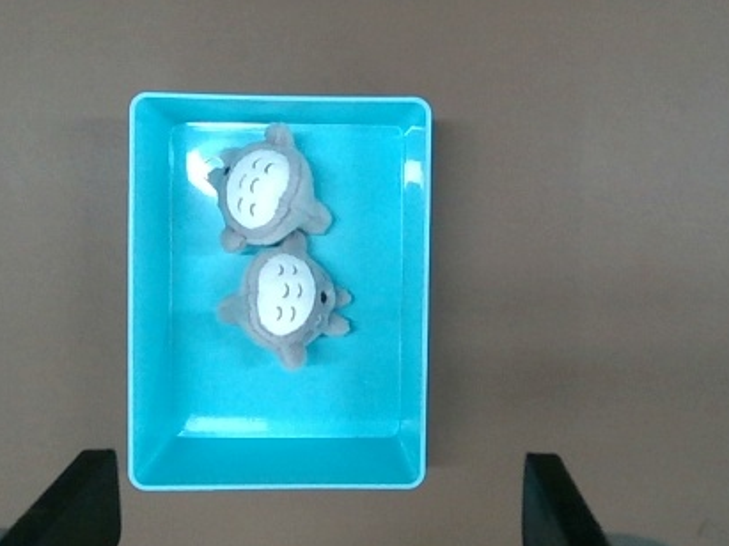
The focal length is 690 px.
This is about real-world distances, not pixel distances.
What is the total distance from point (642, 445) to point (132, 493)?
499 millimetres

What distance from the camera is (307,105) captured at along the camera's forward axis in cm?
56.2

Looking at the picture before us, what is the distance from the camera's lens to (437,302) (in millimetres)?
667

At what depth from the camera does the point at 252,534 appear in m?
0.675

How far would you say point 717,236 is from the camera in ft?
2.218

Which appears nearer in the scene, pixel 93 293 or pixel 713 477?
pixel 93 293

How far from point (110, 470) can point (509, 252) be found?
55.6 cm

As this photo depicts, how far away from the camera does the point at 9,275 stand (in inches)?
25.23

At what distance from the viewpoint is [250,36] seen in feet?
2.086

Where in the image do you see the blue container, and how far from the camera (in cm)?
(279, 479), 58.2 cm

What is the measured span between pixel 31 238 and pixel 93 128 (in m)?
0.118

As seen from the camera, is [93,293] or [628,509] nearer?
[93,293]

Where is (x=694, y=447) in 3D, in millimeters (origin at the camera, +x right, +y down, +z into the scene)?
(329, 174, 692)

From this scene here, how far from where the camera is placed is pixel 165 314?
63.6 centimetres

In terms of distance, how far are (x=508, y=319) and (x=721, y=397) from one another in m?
0.231

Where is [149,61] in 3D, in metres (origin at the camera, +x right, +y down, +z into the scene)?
(-0.201, -0.199, 0.632)

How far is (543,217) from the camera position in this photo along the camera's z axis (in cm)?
66.5
